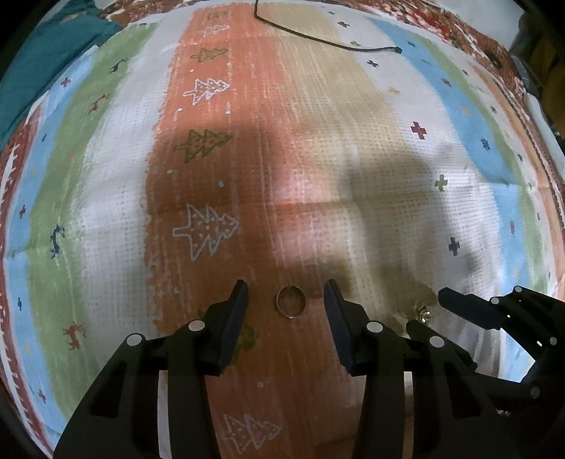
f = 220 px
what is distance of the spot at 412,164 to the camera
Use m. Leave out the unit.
0.153
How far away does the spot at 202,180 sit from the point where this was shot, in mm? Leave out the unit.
131
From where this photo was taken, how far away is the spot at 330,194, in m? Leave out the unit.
0.141
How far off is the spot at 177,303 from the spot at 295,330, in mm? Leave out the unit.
72
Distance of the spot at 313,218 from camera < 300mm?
Yes
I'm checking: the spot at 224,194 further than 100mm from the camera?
Yes
